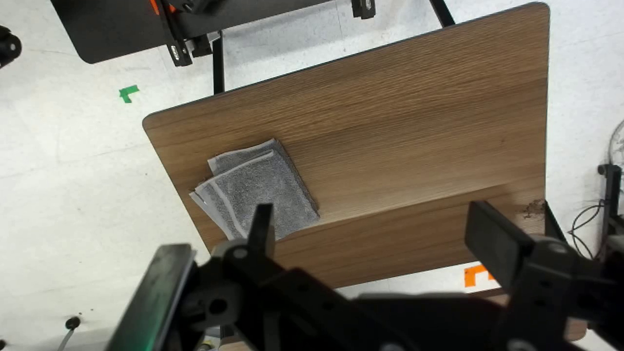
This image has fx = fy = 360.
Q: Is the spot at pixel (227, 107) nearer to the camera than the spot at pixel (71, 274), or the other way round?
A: spot at pixel (227, 107)
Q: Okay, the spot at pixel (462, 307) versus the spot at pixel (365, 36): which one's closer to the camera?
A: spot at pixel (462, 307)
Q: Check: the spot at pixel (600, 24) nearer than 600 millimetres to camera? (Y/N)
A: N
